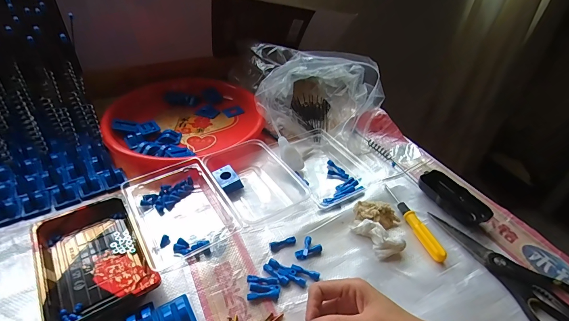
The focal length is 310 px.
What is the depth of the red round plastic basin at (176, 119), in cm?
62.8
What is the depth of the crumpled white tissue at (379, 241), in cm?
42.8
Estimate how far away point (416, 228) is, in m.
0.453
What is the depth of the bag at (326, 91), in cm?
65.9
